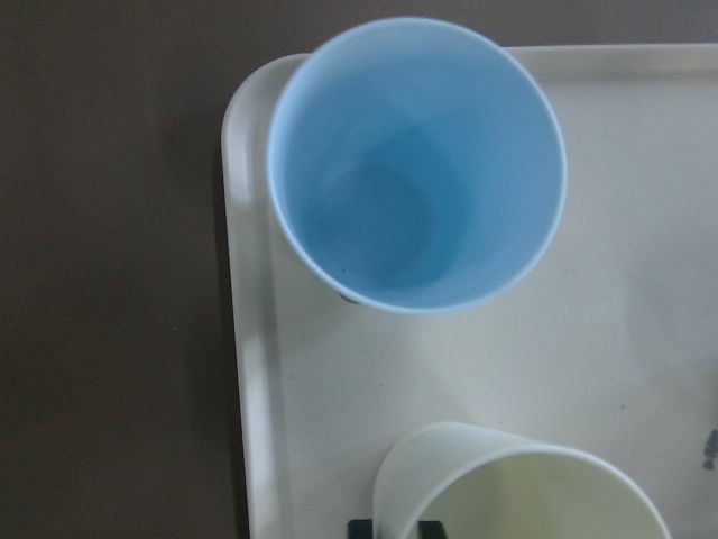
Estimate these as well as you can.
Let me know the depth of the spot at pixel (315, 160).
7.7 inches
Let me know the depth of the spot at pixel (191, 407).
7.9 inches
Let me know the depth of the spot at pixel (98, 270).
7.9 inches
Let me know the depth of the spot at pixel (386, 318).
8.4 inches
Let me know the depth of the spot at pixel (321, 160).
7.8 inches
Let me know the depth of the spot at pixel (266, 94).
8.2 inches
